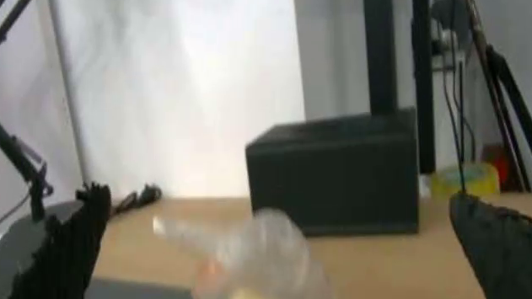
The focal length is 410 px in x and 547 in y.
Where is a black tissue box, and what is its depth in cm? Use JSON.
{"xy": [341, 175], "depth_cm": 47.5}
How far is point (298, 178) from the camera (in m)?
0.49
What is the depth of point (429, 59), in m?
1.16
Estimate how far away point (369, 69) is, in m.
0.69
